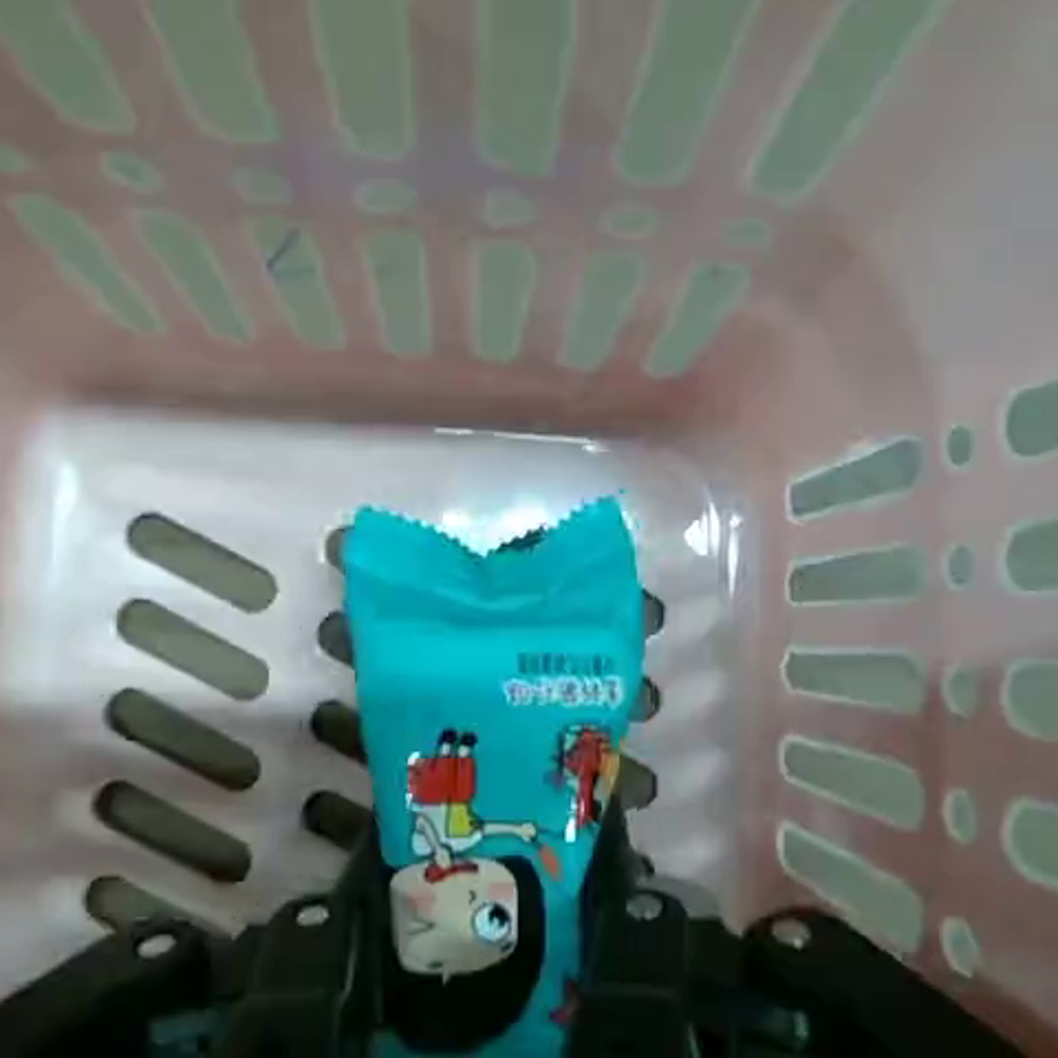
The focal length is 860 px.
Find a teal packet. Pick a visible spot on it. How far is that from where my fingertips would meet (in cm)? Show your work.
Where the fingertips would meet: pixel (505, 832), depth ≈ 15.6 cm
Teal packet: pixel (501, 655), depth ≈ 13.4 cm
Ahead = object depth − fingertip depth = 13.4 − 15.6 = -2.2 cm
Right of the fingertips ≈ 0.1 cm
Down from the fingertips ≈ -3.5 cm
Straight-line distance = √(ahead² + right² + down²) = √((-2.2)² + 0.1² + (-3.5)²) = 4.1 cm
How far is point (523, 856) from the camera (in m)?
0.128
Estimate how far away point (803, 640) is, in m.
0.161
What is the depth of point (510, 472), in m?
0.184
